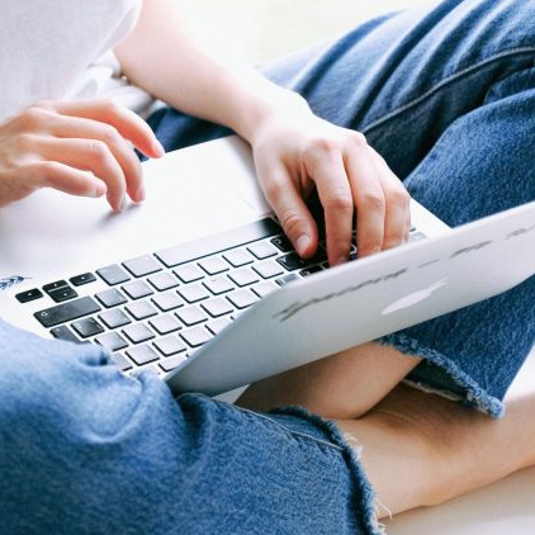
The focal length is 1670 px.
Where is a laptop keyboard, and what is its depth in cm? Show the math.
Pixel: (175, 294)
Edges: (42, 325), (422, 233)
Span in pixels = √((422 − 42)² + (325 − 233)²) = 391 px
Physical span ≈ 26.4 cm
Depth = focal length × physical span ÷ span in pixels = 1670 × 26.4 ÷ 391 = 112.8 cm
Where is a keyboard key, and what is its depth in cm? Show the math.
Pixel: (218, 242)
Edges: (159, 259), (277, 225)
Span in pixels = √((277 − 159)² + (259 − 225)²) = 123 px
Physical span ≈ 8.7 cm
Depth = focal length × physical span ÷ span in pixels = 1670 × 8.7 ÷ 123 = 118.1 cm
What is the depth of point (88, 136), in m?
1.184
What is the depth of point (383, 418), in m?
1.287
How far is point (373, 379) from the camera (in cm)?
125.8
